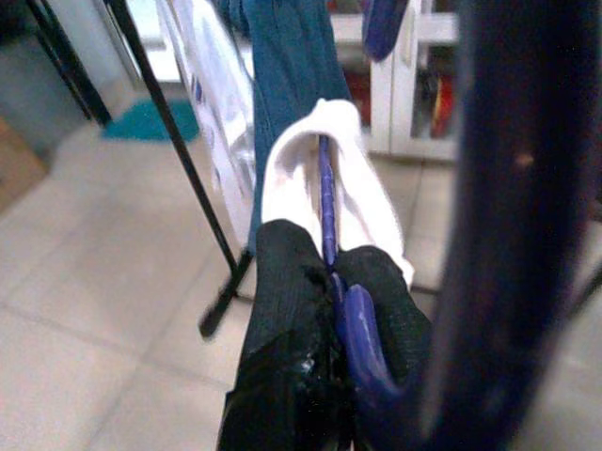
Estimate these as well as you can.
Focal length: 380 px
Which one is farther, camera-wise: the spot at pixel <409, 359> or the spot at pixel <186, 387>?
spot at pixel <186, 387>
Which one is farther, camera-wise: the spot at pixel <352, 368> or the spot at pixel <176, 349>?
spot at pixel <176, 349>
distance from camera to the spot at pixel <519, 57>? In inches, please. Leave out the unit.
1.8
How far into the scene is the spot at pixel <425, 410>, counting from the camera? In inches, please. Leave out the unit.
2.4
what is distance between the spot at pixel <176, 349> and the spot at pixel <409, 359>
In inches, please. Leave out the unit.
36.9
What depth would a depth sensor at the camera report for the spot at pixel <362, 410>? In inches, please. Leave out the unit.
2.5
